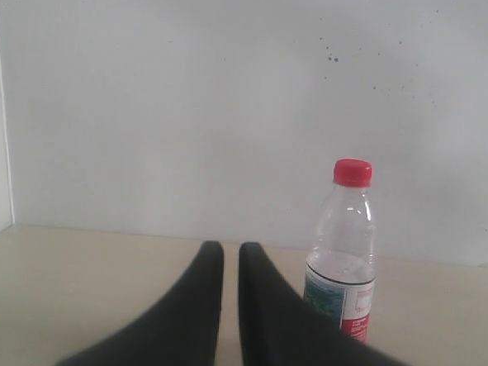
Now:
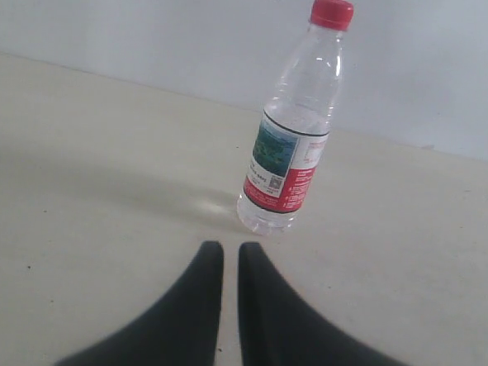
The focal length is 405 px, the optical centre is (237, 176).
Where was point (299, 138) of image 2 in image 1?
[346, 288]
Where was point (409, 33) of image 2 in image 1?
[433, 161]
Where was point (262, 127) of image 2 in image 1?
[307, 279]
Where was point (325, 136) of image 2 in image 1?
[372, 283]
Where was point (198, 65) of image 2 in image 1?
[240, 216]
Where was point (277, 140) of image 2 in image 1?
[324, 292]
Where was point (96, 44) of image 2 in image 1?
[148, 211]
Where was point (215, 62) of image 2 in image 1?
[255, 211]
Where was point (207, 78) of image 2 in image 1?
[249, 226]
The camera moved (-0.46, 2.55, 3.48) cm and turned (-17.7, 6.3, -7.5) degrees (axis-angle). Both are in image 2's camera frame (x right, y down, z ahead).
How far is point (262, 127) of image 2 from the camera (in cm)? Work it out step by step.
Same point in image 1: (307, 279)
Lens distortion: small
With the camera's turn undone = (307, 279) rotated by (17.7, -6.3, 7.5) degrees = (255, 157)
Parallax in y = 157 - 127 = 30 px
Pixels from centre = 157 - 176 = -19 px
Depth = (focal length × move down - pixels from centre × move ahead) / parallax = (405 × 2.55 - (-19) × 3.48) / 30 = (1032.75 - (-66.12)) / 30 = 1098.87 / 30 = 36.6 cm
